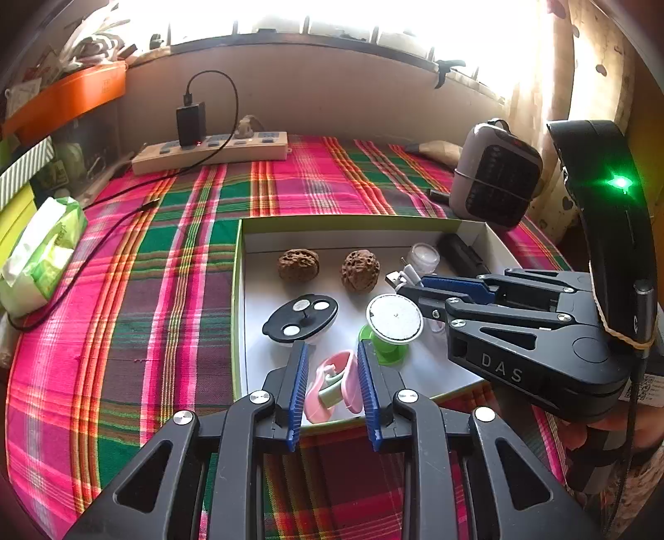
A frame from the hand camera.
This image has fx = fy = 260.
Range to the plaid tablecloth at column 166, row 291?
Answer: ~16.6 centimetres
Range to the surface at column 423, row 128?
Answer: ~48.5 centimetres
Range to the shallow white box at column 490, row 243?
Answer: ~22.6 centimetres
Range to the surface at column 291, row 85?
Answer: ~38.1 centimetres
